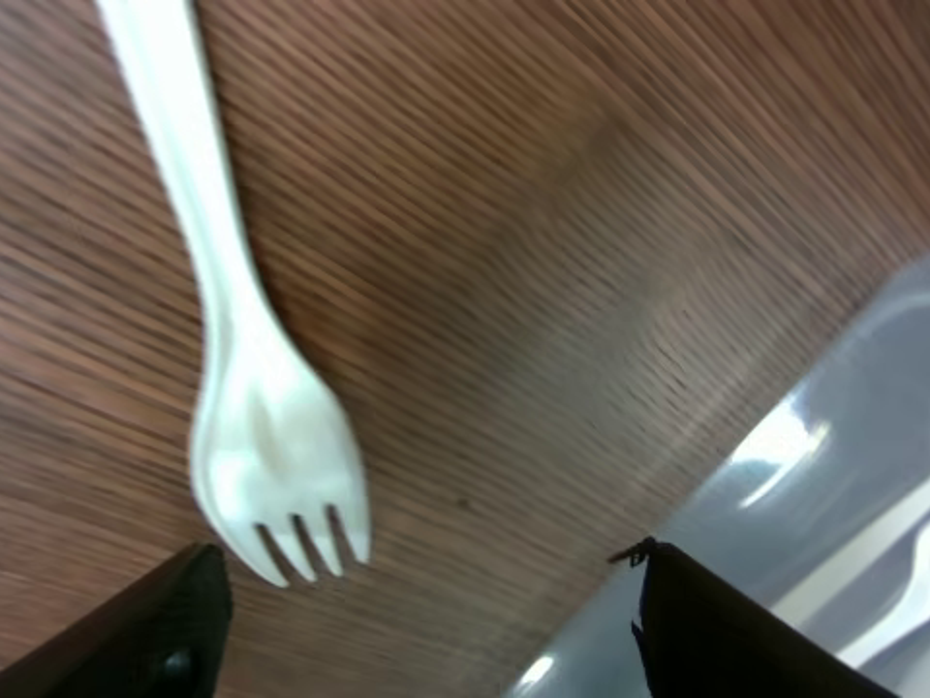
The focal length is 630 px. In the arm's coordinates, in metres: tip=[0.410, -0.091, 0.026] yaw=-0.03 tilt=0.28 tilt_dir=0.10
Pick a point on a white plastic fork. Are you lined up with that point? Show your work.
White plastic fork: pixel (272, 444)
Going straight down, the gripper lands at: (385, 443)
Offset right in the picture: about -0.022 m
Offset up in the picture: about 0.004 m
Picture right, in the arm's axes = (cos(yaw), sin(yaw)) = (cos(-0.03), sin(-0.03)) = (1.000, -0.030)
Picture up, in the arm's axes = (-sin(yaw), cos(yaw)) = (0.030, 1.000)
Move = offset right * picture right + offset up * picture up = -0.022 * (1.000, -0.030) + 0.004 * (0.030, 1.000) = (-0.022, 0.005) m
Goal = tip + move = (0.410, -0.091) + (-0.022, 0.005) = (0.388, -0.086) m
Length of the move = sqrt((-0.022)^2 + 0.005^2) = 0.023 m
Lined up (within 0.02 m)? 0.023 >= 0.02, so no
